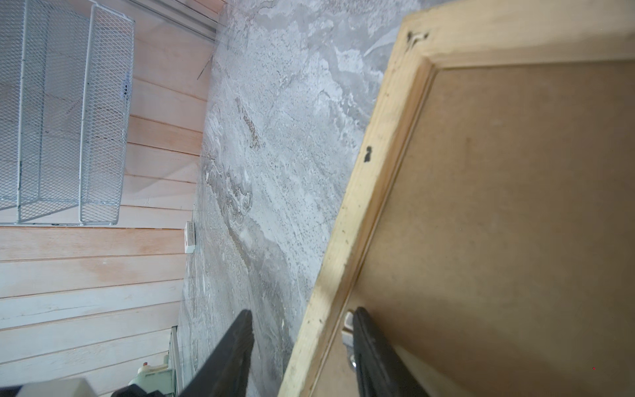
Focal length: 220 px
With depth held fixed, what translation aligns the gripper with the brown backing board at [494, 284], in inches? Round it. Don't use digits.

Right two inches, up two inches.

